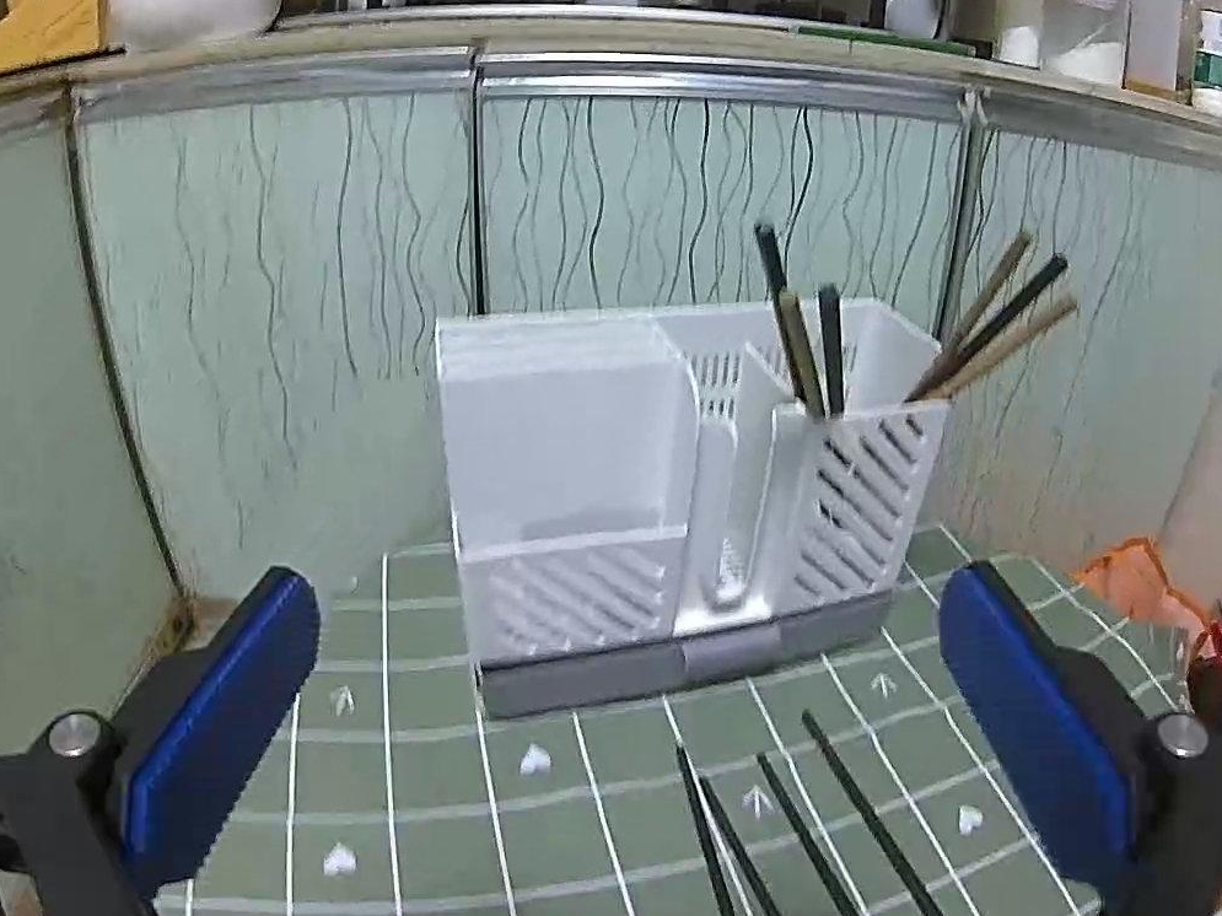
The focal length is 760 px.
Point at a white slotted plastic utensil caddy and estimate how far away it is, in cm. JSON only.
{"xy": [641, 484], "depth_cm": 33.4}
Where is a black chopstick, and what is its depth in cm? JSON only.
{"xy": [867, 811], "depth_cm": 30.2}
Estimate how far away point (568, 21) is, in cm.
60.0
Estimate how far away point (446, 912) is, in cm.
25.2
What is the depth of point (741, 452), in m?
0.33
